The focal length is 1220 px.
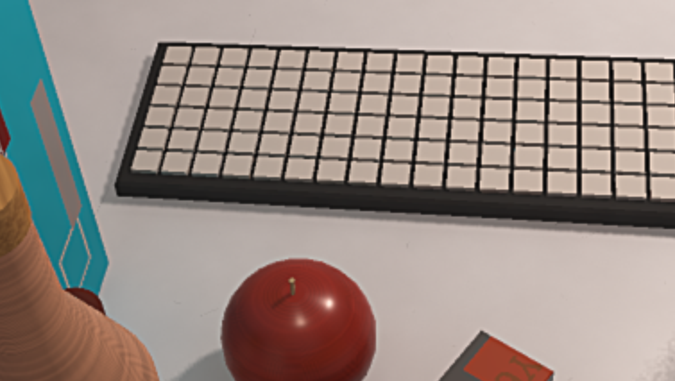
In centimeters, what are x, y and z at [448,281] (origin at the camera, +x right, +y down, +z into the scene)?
(6.2, 5.2, 69.5)

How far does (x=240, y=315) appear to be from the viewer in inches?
23.80

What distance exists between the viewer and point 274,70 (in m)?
0.797

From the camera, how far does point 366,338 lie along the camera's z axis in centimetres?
60.8

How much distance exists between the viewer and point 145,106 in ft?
2.561

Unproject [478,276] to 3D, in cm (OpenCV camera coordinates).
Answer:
(7.9, 4.9, 69.6)

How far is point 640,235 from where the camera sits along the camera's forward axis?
0.711 meters

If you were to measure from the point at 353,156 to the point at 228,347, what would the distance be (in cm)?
17.5

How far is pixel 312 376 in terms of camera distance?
1.947 ft

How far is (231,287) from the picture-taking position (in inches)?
27.50

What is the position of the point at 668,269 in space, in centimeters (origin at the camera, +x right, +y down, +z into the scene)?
(18.2, 4.4, 69.4)

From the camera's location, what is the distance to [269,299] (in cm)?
60.1

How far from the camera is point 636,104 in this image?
759 millimetres
